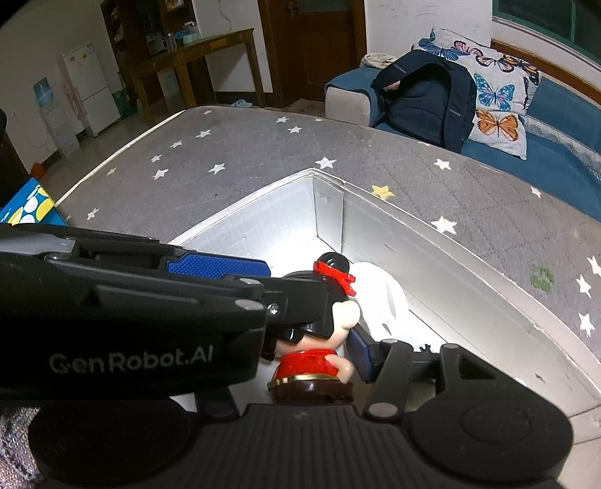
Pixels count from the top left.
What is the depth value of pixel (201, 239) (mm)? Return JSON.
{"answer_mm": 170}
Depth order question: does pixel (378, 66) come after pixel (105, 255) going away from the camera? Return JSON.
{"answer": true}
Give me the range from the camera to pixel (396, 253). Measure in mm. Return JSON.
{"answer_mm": 165}
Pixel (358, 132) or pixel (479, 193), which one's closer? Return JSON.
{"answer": "pixel (479, 193)"}
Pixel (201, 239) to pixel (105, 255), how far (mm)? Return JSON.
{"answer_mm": 74}
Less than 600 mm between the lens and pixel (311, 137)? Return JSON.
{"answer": true}
